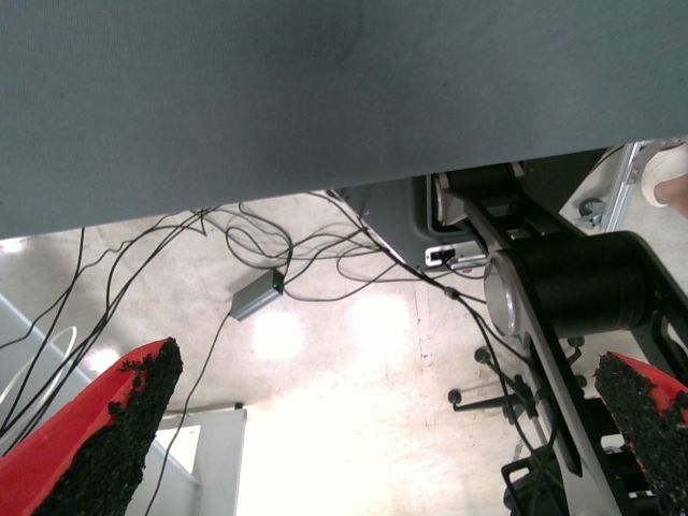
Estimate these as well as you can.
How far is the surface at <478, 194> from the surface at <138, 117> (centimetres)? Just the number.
68.9

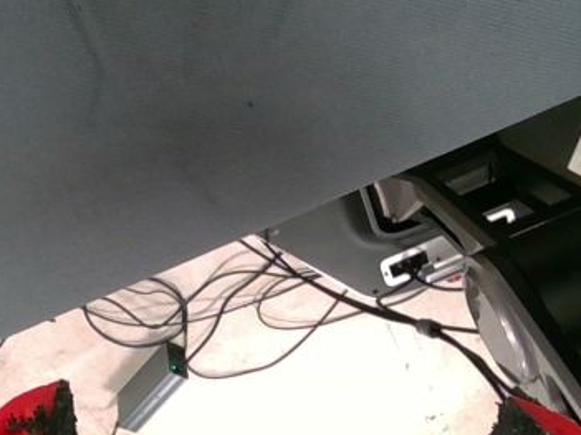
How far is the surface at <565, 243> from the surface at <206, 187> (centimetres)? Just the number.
37.9

